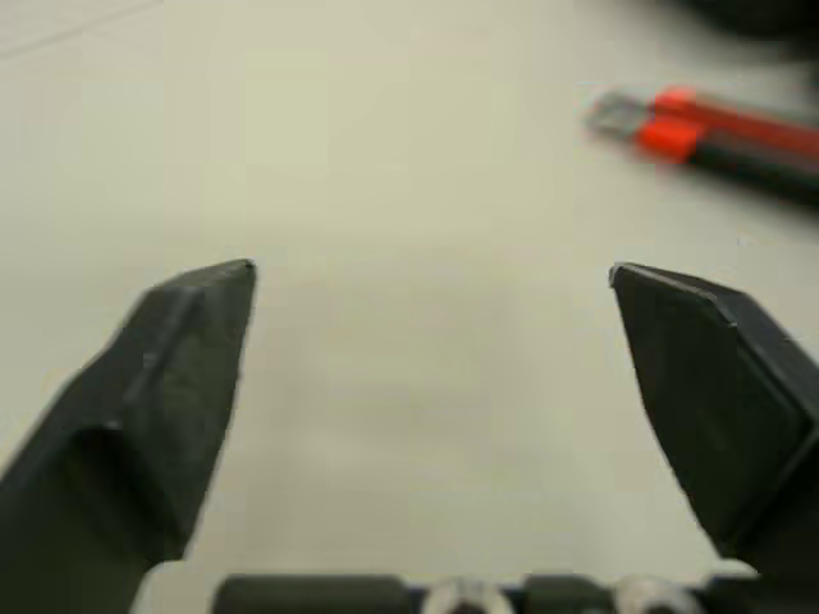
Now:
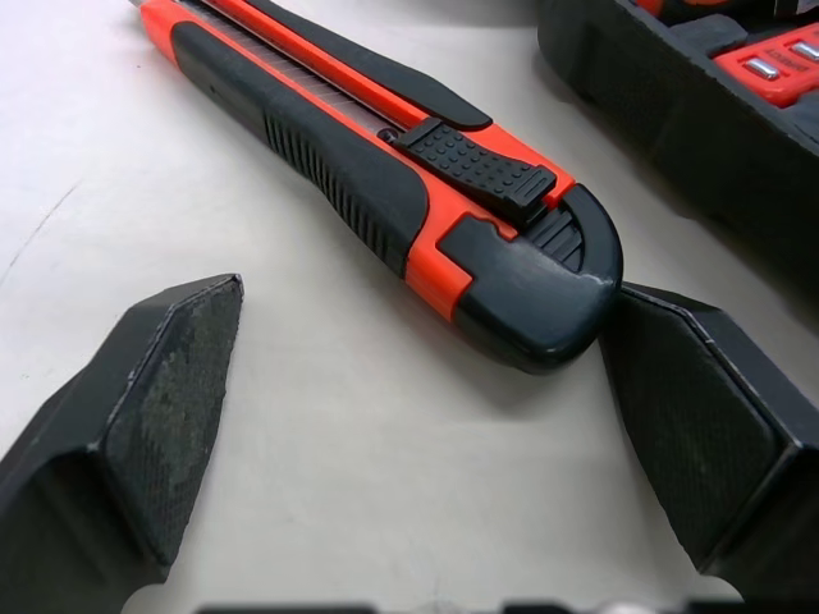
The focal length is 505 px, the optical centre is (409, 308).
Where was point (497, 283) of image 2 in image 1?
out of view
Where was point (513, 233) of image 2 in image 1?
out of view
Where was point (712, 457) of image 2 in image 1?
on the gripper
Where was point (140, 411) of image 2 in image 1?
on the gripper
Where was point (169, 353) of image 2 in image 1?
on the gripper
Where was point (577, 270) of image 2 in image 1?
out of view
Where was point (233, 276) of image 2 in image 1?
on the gripper
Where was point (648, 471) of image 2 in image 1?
on the gripper
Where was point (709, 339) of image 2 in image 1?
on the gripper
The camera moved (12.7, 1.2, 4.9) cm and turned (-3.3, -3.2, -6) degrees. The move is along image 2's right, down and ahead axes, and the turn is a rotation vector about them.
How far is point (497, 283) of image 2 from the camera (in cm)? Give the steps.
Match in image 1: out of view, so can't triangulate
Depth by eye ≈ 8.2 cm
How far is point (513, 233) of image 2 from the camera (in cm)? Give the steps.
Match in image 1: out of view, so can't triangulate
Depth by eye ≈ 8.8 cm
